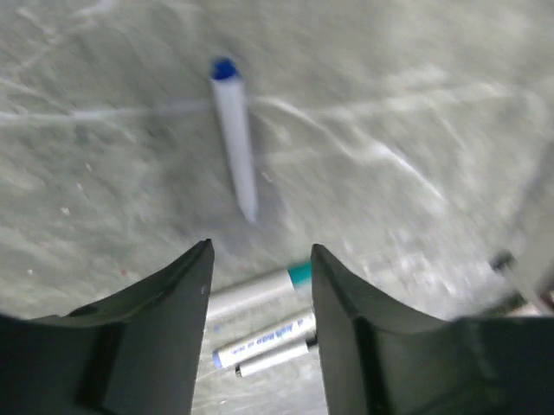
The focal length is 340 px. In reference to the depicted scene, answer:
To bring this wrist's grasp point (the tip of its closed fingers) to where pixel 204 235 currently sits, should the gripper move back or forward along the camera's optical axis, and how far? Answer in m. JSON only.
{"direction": "forward", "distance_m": 0.031}

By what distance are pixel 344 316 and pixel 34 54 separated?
0.116 m

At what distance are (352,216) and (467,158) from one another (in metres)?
0.078

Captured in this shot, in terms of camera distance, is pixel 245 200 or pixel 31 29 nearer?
pixel 31 29

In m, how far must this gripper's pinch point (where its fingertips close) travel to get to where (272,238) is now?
0.051

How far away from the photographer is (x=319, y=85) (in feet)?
0.456

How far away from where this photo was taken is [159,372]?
0.081 m

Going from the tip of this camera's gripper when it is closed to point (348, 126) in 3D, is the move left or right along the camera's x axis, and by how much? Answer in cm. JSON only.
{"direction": "right", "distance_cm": 4.0}

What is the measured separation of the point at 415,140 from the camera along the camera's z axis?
0.180m

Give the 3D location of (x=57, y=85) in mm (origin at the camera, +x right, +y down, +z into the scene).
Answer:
(-71, -41, 109)

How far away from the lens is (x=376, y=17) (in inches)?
4.97

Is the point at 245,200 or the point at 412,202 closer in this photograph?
the point at 245,200

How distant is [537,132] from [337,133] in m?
0.143

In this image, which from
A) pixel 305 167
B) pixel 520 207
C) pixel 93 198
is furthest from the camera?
pixel 520 207

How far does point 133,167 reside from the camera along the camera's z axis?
0.139m

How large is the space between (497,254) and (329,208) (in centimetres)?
23.4

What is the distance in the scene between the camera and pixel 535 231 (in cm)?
27.7

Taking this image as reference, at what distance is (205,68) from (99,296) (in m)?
0.142

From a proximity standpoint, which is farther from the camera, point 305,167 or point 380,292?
point 305,167

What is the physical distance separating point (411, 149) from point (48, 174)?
0.563 ft

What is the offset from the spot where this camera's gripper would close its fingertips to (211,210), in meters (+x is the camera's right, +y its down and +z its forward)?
(-0.026, -0.017, 0.020)

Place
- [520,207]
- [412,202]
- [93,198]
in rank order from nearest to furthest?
[93,198] → [412,202] → [520,207]

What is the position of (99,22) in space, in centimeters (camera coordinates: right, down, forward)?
(-5.3, -5.6, 10.1)

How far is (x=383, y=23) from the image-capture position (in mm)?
129

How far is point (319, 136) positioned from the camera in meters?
0.158

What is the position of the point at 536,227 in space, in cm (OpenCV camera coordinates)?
(21.4, 1.5, 27.5)

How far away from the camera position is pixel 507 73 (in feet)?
0.548
